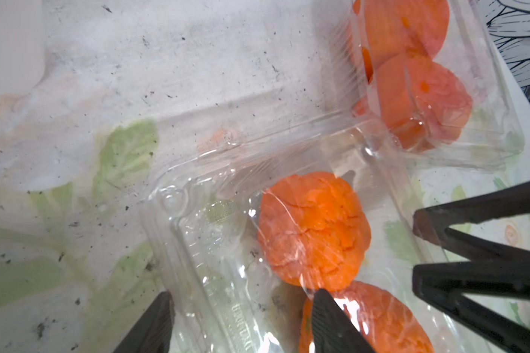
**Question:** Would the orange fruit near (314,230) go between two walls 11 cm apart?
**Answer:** yes

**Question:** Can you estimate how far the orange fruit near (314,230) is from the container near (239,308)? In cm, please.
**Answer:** 6.3 cm

